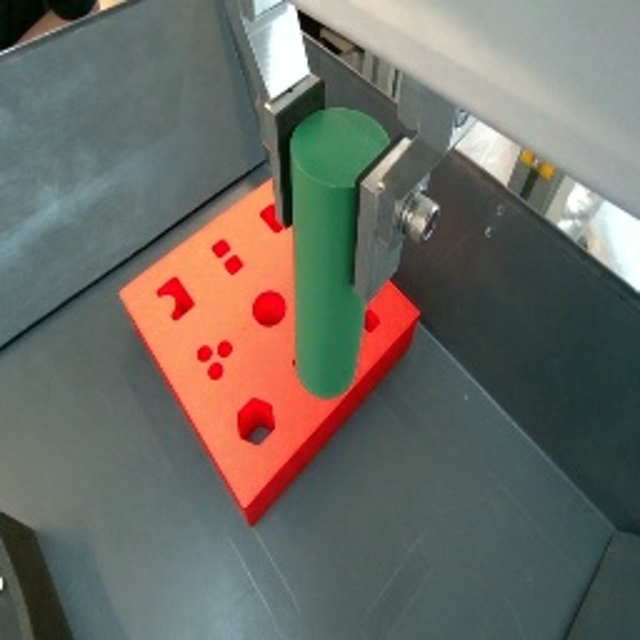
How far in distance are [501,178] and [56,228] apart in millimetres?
550

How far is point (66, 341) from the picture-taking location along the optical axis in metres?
0.44

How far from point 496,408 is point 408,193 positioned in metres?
0.36

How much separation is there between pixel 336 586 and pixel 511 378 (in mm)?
232

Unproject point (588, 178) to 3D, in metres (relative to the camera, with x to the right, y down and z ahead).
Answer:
(0.046, -0.018, 0.064)

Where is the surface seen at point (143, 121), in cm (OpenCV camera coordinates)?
(-21.7, -19.2, 49.8)

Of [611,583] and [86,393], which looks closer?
[611,583]

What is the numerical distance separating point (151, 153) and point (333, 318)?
441 mm

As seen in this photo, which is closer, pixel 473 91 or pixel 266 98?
pixel 473 91

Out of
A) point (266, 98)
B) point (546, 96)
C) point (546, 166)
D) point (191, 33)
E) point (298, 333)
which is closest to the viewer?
point (546, 96)

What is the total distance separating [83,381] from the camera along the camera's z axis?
419mm

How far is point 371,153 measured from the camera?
0.12 meters

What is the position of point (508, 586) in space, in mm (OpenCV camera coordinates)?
(173, 177, 341)

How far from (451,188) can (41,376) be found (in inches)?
18.01

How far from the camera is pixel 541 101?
64 millimetres

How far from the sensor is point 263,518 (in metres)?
0.36

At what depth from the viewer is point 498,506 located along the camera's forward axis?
1.215ft

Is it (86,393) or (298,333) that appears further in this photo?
(86,393)

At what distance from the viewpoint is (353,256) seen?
133 millimetres

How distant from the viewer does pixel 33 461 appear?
0.38 metres

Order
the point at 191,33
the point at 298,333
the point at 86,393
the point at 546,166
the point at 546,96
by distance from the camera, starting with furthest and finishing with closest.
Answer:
the point at 191,33 → the point at 86,393 → the point at 546,166 → the point at 298,333 → the point at 546,96

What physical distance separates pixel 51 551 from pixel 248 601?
0.18 meters

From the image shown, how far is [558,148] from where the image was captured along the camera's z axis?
0.214 ft
